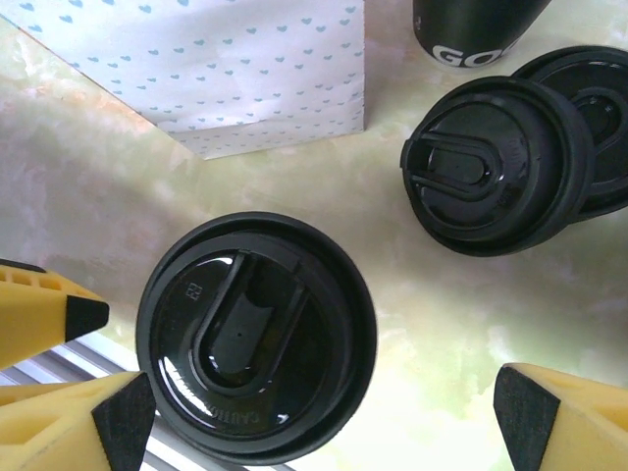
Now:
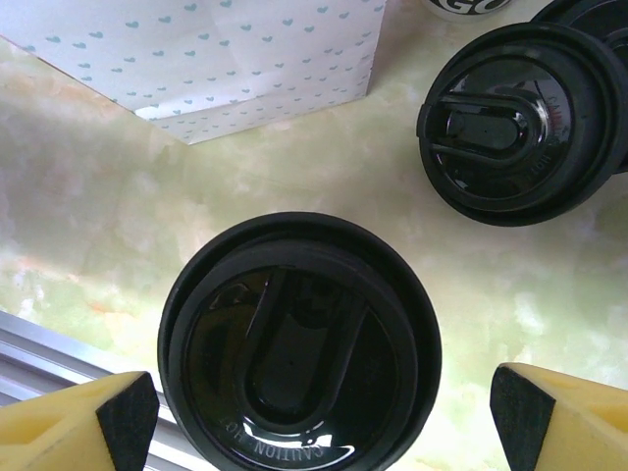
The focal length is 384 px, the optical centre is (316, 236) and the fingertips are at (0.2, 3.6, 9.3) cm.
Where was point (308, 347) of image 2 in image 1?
[256, 322]
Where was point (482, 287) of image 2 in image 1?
[457, 315]
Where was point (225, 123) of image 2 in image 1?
[235, 142]
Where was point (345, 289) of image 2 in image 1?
[290, 275]
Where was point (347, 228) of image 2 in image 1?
[306, 229]
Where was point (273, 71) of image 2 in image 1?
[272, 99]
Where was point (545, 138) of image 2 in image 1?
[506, 176]
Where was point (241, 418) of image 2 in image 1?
[192, 378]
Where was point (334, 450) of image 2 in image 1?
[268, 418]
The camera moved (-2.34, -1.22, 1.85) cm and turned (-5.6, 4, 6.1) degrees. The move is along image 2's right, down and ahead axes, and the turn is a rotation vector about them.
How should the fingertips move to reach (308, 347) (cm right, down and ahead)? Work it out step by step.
Same point in image 1: (256, 322)
Lens distortion: small
With the camera's turn undone = (256, 322) rotated by (5.6, -4, -6.1) degrees = (237, 291)
Shift in x = 237 - 308 = -71 px
Pixels from centre = 237 - 316 = -79 px
Depth = (focal length * move right - pixels from centre * move ahead) / shift = (384 * (-2.34) - (-79) * 1.85) / (-71) = (-898.56 - (-146.15)) / (-71) = -752.41 / (-71) = 10.6 cm
Right of the camera = (x - centre x) * depth / focal length = (308 - 316) * 10.6 / 384 = -0.2 cm
Down from the camera = (y - centre y) * depth / focal length = (347 - 236) * 10.6 / 384 = 3.1 cm
From the fingertips = (right, down, depth) - fingertips = (-0.2, 3.1, 10.6) - (0.2, 3.6, 9.3) = (-0.4, -0.5, 1.3) cm
Between the fingers? maybe
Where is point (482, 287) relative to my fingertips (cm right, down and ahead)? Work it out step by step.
Same point in image 1: (457, 315)
Lens distortion: small
With the camera's turn undone = (457, 315) rotated by (5.6, -4, -6.1) degrees = (431, 262)
Shift in x = 431 - 482 = -51 px
Pixels from centre = 431 - 316 = 115 px
Depth = (focal length * move right - pixels from centre * move ahead) / shift = (384 * (-2.34) - 115 * 1.85) / (-51) = (-898.56 - 212.75) / (-51) = -1111.31 / (-51) = 21.8 cm
Right of the camera = (x - centre x) * depth / focal length = (482 - 316) * 21.8 / 384 = 9.4 cm
Down from the camera = (y - centre y) * depth / focal length = (287 - 236) * 21.8 / 384 = 2.9 cm
From the fingertips = (right, down, depth) - fingertips = (9.4, 2.9, 21.8) - (0.2, 3.6, 9.3) = (9.2, -0.7, 12.5) cm
Between the fingers? no
